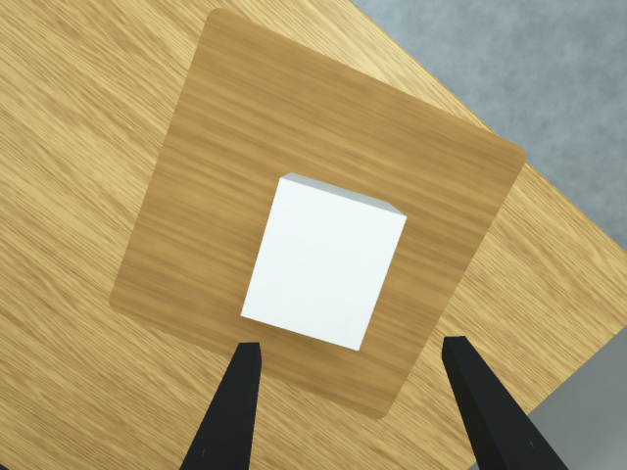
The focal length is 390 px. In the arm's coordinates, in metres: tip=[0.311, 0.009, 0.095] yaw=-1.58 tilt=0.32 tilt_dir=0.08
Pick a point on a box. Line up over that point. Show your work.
Box: pixel (322, 260)
Where the gripper would land: (339, 252)
Gap right in the image ≈ -0.012 m
Gap up in the image ≈ -0.005 m
Image right, in the arm's axes = (cos(yaw), sin(yaw)) = (cos(-1.58), sin(-1.58)) = (-0.009, -1.000)
Image up, in the arm's axes = (-sin(yaw), cos(yaw)) = (1.000, -0.009)
Move = gap right × image right + gap up × image up = -0.012 × (-0.009, -1.000) + (-0.005) × (1.000, -0.009) = (-0.005, 0.012) m
New position = tip + move = (0.311, 0.009) + (-0.005, 0.012) = (0.306, 0.021) m
Length of the move = √((-0.005)² + 0.012²) = 0.013 m
Lined up before the move (within 0.02 m)? 0.013 < 0.02, so yes
